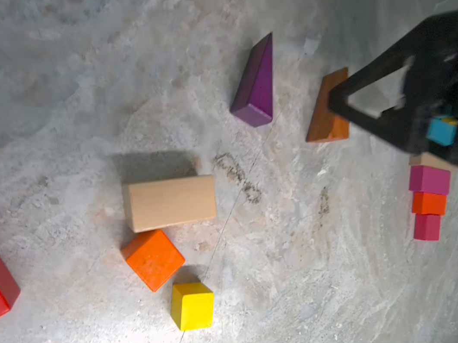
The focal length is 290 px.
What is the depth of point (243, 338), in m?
0.259
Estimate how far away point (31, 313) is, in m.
0.185
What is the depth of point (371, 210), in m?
0.323
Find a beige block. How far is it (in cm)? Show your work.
Position in the image: (163, 204)
Edge pixels: (125, 209), (215, 198)
Size in pixels = sqrt((215 - 125)**2 + (209 - 198)**2) = 91 px
Real size ~ 6.0 cm
Depth = focal length * real size / size in pixels = 290 * 6.0 / 91 = 19.1 cm
